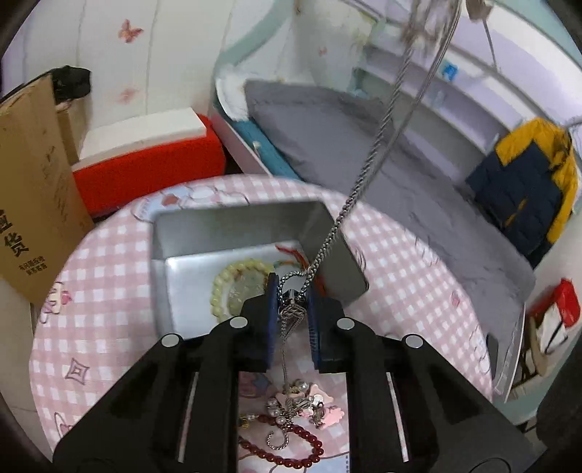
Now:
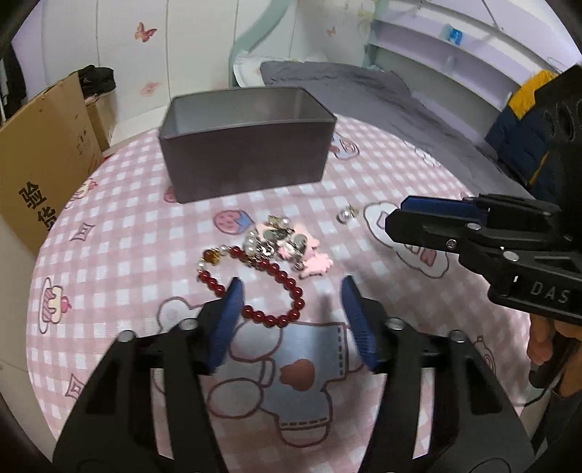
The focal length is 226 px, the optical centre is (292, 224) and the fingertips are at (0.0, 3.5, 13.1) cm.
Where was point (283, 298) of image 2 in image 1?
[304, 445]
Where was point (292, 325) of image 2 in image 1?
[314, 463]
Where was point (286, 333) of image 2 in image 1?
[309, 469]
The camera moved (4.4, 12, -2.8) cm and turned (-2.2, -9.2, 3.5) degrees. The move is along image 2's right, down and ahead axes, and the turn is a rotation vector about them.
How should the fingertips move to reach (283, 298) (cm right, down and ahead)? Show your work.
Match in image 1: (304, 445)
Lens distortion: too large to triangulate
Depth ≈ 14.0 cm
Right of the camera ≈ -0.6 cm
Down from the camera ≈ 4.8 cm
Offset = (right, down, depth) − fingertips = (-0.6, 4.8, 14.0) − (0.0, 3.5, 13.1) = (-0.6, 1.3, 0.9) cm
Between the fingers? maybe
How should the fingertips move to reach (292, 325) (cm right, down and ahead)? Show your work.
Match in image 1: (314, 463)
Lens distortion: too large to triangulate
Depth ≈ 12.9 cm
Right of the camera ≈ 0.0 cm
Down from the camera ≈ 6.3 cm
Offset = (right, down, depth) − fingertips = (0.0, 6.3, 12.9) − (0.0, 3.5, 13.1) = (0.0, 2.8, -0.2) cm
Between the fingers? no
